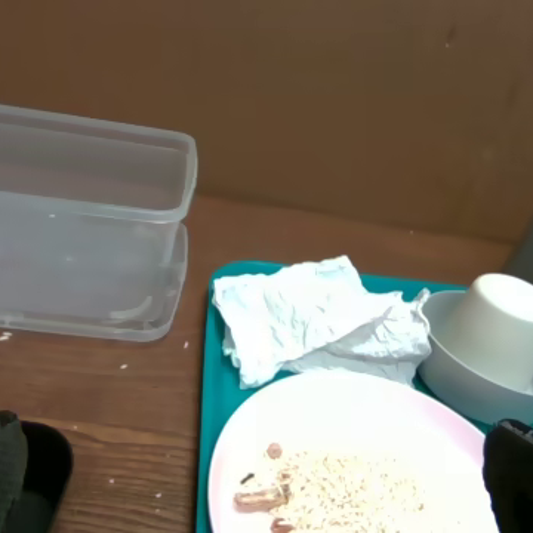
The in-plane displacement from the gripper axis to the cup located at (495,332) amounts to 16 centimeters right and 11 centimeters down.
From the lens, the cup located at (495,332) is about 32 centimeters away.
